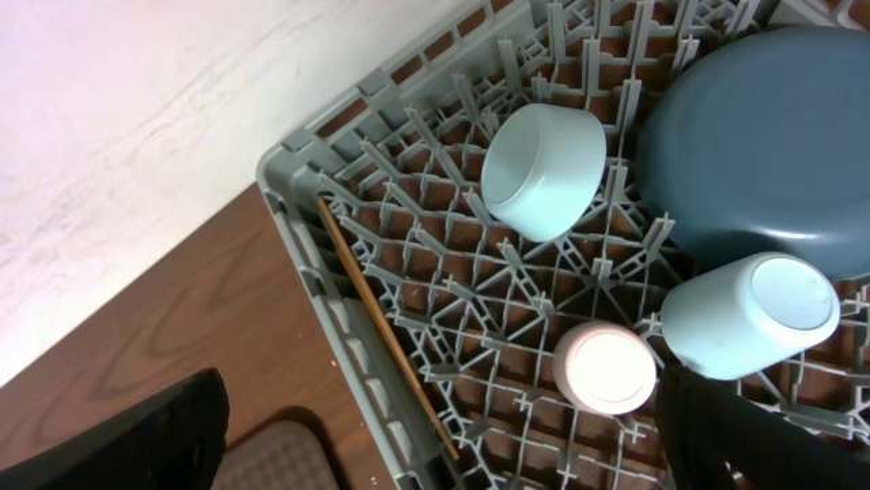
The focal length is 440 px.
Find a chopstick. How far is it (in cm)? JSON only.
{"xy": [388, 339], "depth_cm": 43.1}
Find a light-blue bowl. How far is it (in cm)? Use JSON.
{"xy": [545, 172], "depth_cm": 32.5}
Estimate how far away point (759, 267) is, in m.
0.259
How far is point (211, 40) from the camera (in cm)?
40.3
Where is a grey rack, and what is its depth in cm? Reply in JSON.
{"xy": [326, 259], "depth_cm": 45.1}
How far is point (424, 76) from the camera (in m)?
0.454
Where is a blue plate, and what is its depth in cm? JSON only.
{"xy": [775, 136], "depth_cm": 30.0}
